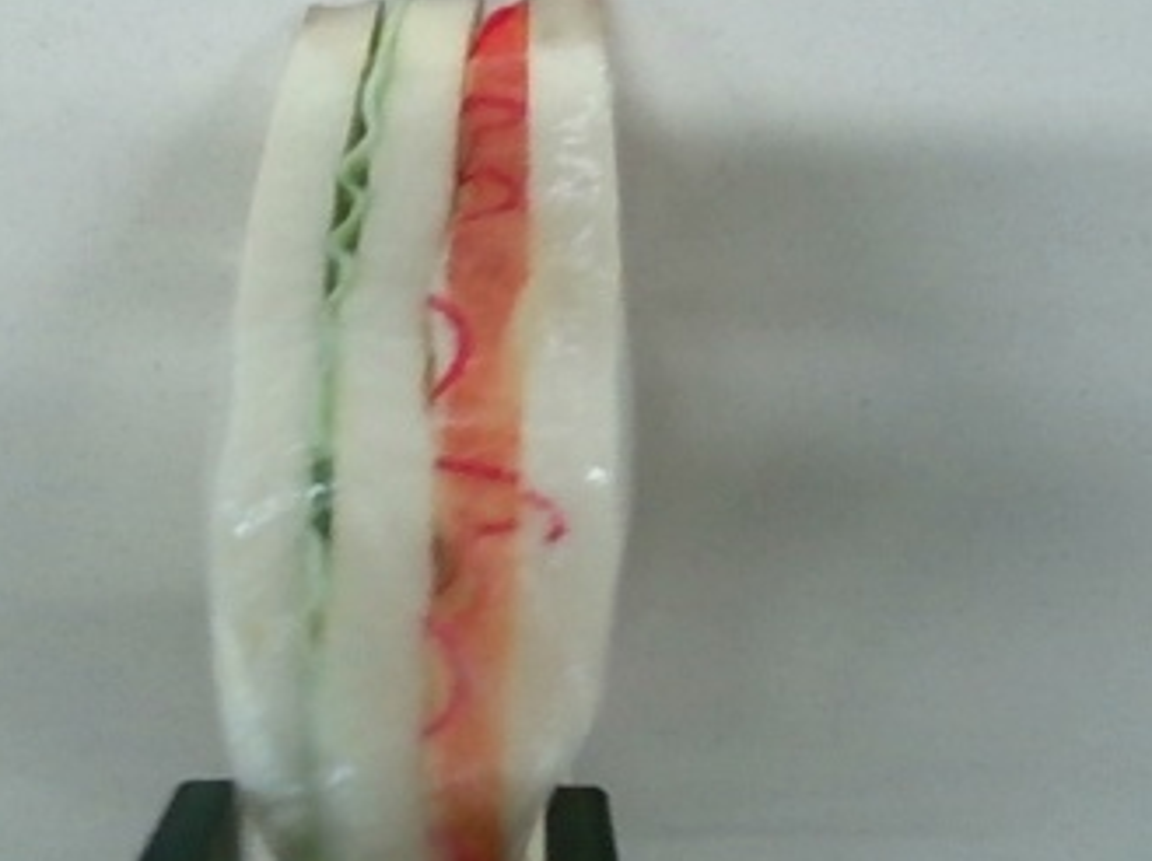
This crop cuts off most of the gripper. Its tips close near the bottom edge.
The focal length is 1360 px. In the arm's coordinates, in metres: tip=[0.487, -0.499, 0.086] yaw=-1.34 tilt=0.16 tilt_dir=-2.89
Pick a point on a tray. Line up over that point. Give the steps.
Tray: pixel (1118, 85)
Spot straight below the gripper: (395, 851)
Gap right in the image ≈ 0.110 m
Gap up in the image ≈ 0.082 m
Image right, in the arm's axes = (cos(yaw), sin(yaw)) = (cos(-1.34), sin(-1.34)) = (0.229, -0.973)
Image up, in the arm's axes = (-sin(yaw), cos(yaw)) = (0.973, 0.229)
Move = gap right × image right + gap up × image up = 0.110 × (0.229, -0.973) + 0.082 × (0.973, 0.229) = (0.105, -0.088) m
New position = tip + move = (0.487, -0.499) + (0.105, -0.088) = (0.592, -0.587) m
Distance to move = √(0.105² + (-0.088)²) = 0.137 m
Lined up before moving (within 0.02 m)? 0.137 ≥ 0.02, so no
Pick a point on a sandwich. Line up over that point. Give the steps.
Sandwich: pixel (421, 470)
Spot straight below the gripper: (395, 851)
Gap right in the image ≈ 0.005 m
Gap up in the image ≈ 0.046 m
Image right, in the arm's axes = (cos(yaw), sin(yaw)) = (cos(-1.34), sin(-1.34)) = (0.229, -0.973)
Image up, in the arm's axes = (-sin(yaw), cos(yaw)) = (0.973, 0.229)
Move = gap right × image right + gap up × image up = 0.005 × (0.229, -0.973) + 0.046 × (0.973, 0.229) = (0.046, 0.006) m
New position = tip + move = (0.487, -0.499) + (0.046, 0.006) = (0.533, -0.493) m
Distance to move = √(0.046² + 0.006²) = 0.046 m
Lined up before moving (within 0.02 m)? 0.046 ≥ 0.02, so no
